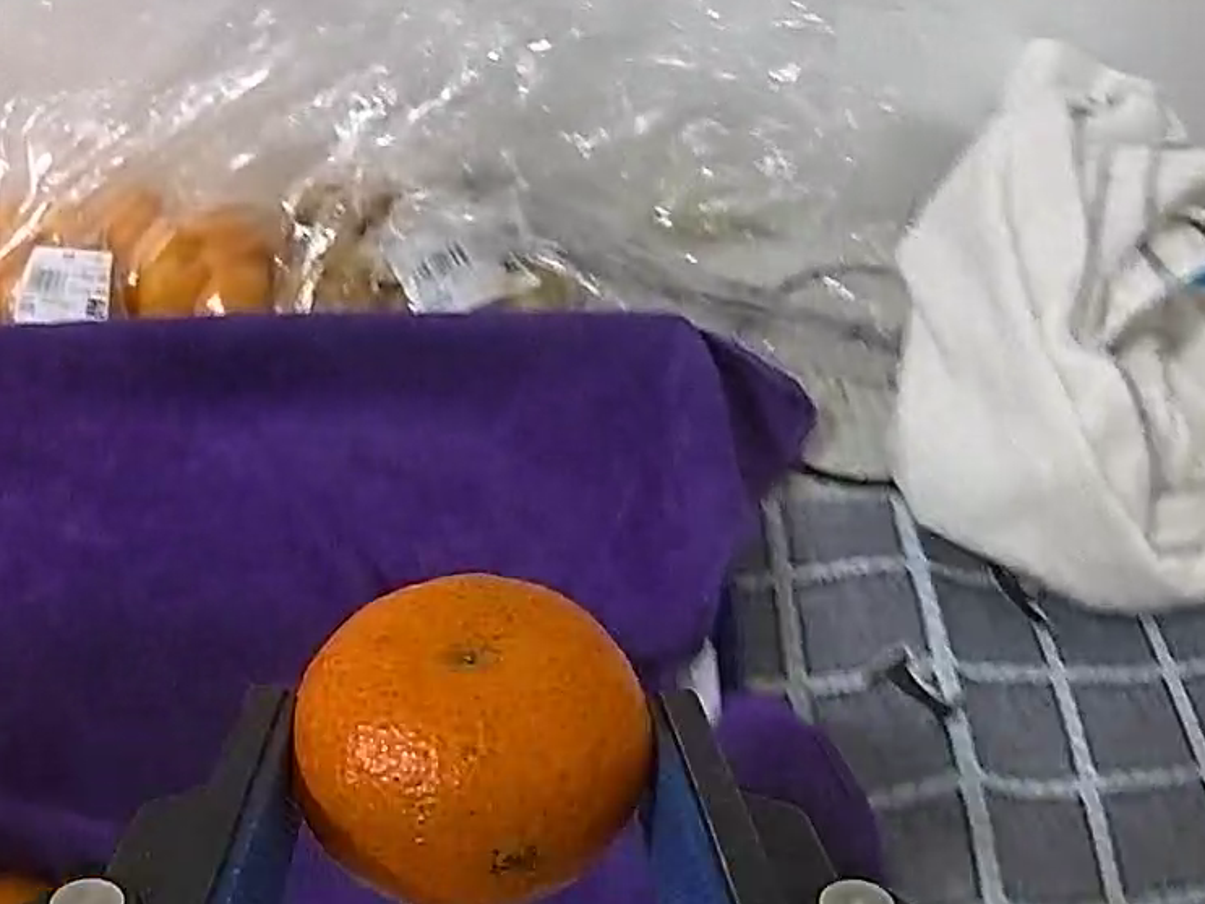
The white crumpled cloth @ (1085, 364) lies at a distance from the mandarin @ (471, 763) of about 24.1 centimeters.
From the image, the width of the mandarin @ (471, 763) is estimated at 4.0 centimeters.
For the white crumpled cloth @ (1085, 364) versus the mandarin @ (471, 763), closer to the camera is the mandarin.
